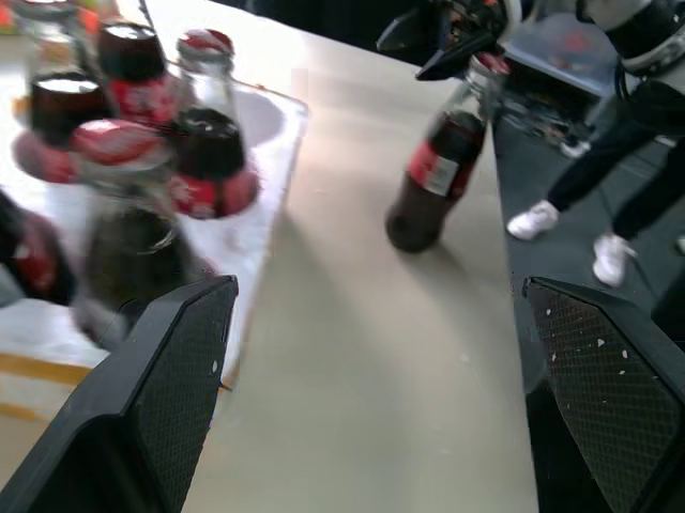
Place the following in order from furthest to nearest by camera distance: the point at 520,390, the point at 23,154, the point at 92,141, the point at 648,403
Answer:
1. the point at 520,390
2. the point at 23,154
3. the point at 92,141
4. the point at 648,403

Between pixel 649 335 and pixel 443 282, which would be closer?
pixel 649 335

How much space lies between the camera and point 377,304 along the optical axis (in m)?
0.35

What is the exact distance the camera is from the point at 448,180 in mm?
341

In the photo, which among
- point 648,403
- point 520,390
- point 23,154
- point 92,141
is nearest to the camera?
point 648,403

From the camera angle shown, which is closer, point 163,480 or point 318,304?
point 163,480

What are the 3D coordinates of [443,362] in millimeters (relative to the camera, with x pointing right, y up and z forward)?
(80, -82, 330)

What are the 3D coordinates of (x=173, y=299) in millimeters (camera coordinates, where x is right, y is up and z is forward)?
(-32, -8, 80)

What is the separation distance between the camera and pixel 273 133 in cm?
31.3

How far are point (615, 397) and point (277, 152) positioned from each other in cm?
25.7

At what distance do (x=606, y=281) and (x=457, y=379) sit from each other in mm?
1502

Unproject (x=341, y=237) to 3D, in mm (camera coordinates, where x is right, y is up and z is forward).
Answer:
(0, 19, 393)

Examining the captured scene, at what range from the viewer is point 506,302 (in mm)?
387

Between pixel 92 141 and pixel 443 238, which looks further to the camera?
pixel 443 238

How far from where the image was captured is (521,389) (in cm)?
32.8

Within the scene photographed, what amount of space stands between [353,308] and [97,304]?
20.7cm

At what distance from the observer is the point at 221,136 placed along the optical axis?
22.7 centimetres

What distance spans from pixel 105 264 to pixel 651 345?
17.0 centimetres

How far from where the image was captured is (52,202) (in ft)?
0.74

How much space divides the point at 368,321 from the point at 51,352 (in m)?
0.22

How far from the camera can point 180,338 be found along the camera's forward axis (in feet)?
0.23

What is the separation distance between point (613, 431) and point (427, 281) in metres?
0.32

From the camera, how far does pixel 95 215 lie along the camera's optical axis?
15.4 cm
